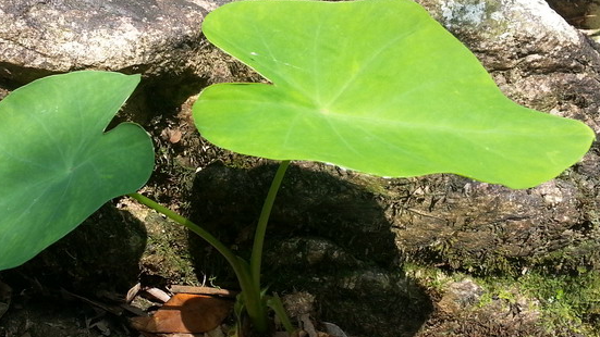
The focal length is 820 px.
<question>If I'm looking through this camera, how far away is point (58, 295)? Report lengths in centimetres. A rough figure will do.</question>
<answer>56 cm or so.</answer>
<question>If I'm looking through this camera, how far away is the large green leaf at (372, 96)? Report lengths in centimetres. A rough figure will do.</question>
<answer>43 cm or so.</answer>
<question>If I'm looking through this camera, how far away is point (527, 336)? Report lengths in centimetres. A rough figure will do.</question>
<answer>56 cm or so.</answer>
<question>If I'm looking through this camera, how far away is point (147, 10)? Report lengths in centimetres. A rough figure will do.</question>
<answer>53 cm or so.</answer>
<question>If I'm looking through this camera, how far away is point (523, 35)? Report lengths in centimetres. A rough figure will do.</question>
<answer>56 cm or so.</answer>
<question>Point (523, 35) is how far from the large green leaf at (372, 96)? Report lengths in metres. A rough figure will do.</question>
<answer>Looks like 0.19 m.</answer>
